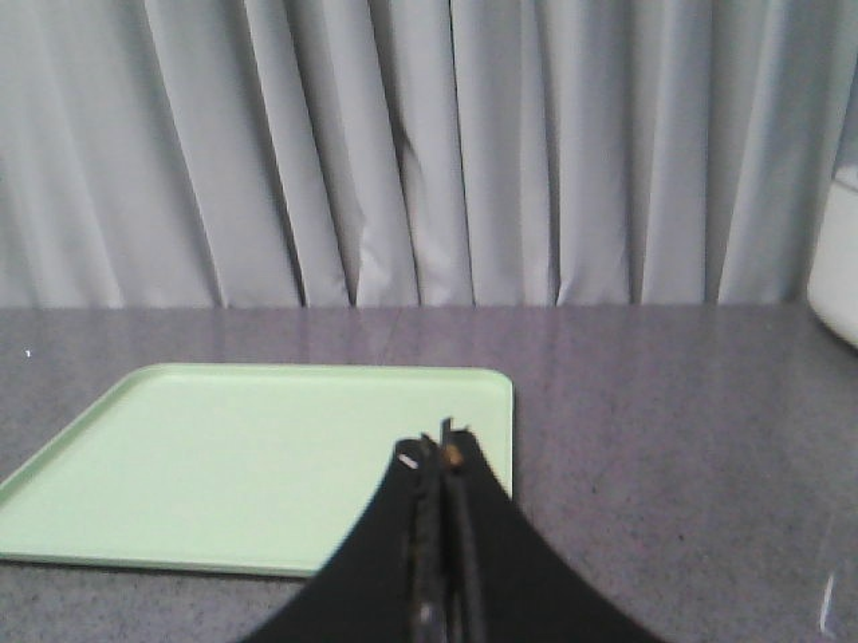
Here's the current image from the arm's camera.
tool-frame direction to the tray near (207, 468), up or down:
down
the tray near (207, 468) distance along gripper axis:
34 centimetres
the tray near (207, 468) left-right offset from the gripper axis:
18 centimetres to the left
